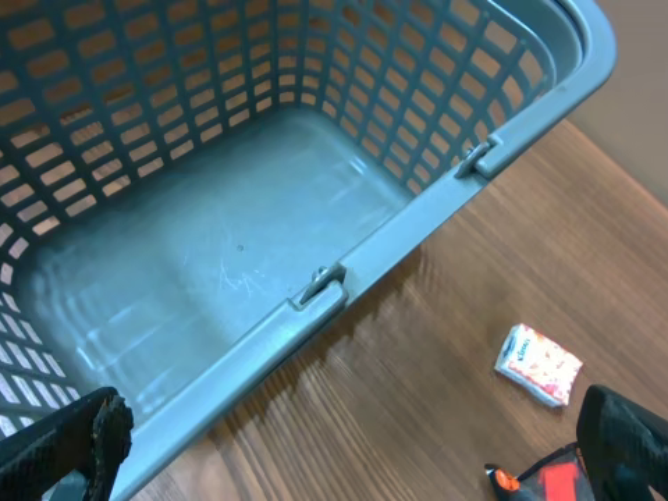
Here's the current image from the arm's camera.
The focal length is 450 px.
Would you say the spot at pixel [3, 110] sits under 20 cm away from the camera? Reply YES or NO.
NO

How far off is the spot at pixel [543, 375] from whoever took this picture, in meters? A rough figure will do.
roughly 0.42 m

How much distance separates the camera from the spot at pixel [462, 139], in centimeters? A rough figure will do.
roughly 40 cm

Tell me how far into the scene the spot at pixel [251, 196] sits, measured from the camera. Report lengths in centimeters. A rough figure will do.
roughly 48 cm

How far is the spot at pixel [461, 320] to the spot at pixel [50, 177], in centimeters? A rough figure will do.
roughly 41 cm

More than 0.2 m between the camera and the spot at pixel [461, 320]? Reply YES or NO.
YES

